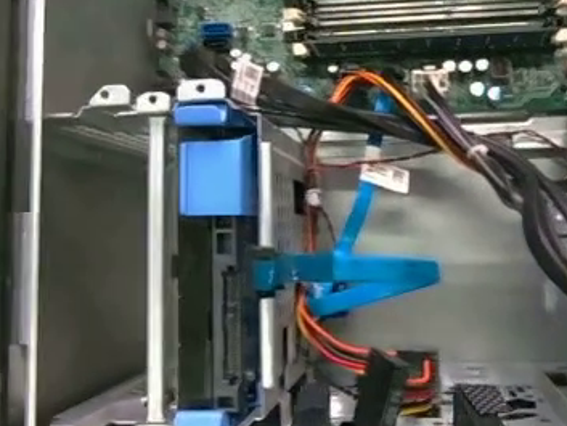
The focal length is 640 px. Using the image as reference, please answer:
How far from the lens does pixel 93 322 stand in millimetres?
307

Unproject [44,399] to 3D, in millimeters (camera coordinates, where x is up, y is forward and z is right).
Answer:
(-70, 255, -89)

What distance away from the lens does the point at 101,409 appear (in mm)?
262

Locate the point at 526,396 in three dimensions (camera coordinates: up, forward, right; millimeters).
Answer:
(-94, 321, 125)

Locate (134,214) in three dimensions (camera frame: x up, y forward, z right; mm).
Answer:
(0, 362, -81)

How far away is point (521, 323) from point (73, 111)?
25.8 cm

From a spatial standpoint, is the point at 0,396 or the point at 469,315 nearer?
the point at 0,396

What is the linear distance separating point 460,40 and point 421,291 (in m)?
0.14

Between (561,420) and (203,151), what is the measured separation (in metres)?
0.19

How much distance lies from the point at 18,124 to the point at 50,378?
0.10 meters

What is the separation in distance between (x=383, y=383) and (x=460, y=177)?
0.20m

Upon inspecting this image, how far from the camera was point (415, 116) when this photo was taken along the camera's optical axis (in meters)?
0.30

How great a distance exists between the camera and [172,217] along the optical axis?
237 millimetres

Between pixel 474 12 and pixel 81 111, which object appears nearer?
pixel 81 111

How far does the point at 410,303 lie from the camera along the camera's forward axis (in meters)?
0.36

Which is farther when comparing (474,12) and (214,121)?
(474,12)

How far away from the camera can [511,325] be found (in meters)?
0.35

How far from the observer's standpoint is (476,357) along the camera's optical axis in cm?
35.8

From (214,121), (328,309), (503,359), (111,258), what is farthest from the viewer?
(503,359)

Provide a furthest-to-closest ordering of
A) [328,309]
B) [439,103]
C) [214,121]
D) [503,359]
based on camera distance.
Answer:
[503,359] → [439,103] → [328,309] → [214,121]

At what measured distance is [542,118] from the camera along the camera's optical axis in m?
0.34

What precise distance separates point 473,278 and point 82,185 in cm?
21.4

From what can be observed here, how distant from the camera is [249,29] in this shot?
37.3cm
